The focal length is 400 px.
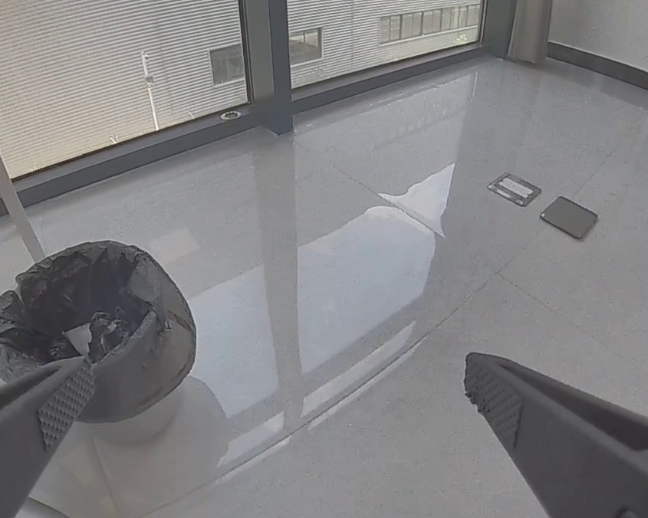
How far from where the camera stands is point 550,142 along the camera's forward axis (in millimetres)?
1257

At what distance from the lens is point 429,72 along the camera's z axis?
1.720 metres

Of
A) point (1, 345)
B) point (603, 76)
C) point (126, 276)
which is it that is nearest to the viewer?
point (1, 345)

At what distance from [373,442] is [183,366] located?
1.008 ft

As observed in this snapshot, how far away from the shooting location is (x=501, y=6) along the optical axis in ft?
5.924

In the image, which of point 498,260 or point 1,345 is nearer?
point 1,345

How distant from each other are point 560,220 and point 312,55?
3.359 ft

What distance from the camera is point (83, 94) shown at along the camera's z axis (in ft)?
3.112

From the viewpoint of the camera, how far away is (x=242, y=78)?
1246 millimetres

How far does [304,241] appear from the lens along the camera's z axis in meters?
0.901

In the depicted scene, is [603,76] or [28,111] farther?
[603,76]

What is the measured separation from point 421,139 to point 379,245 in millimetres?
531

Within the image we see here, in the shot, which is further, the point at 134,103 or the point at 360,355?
the point at 134,103

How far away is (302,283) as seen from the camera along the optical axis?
81.4 cm

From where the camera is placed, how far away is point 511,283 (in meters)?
0.818

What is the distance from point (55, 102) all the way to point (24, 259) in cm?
46.7

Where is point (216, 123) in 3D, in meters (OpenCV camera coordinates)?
(-0.344, -0.429, 1.193)

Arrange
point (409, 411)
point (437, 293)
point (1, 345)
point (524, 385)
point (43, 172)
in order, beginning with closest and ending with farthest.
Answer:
point (524, 385) < point (1, 345) < point (409, 411) < point (437, 293) < point (43, 172)

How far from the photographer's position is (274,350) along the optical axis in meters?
0.708

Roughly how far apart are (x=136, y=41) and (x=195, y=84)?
24.8cm

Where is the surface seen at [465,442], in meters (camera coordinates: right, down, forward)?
(0.218, 0.287, 0.597)

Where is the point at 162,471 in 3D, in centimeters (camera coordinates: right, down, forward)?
(-22.8, 32.6, 54.5)

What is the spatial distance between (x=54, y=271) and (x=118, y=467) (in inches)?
12.29
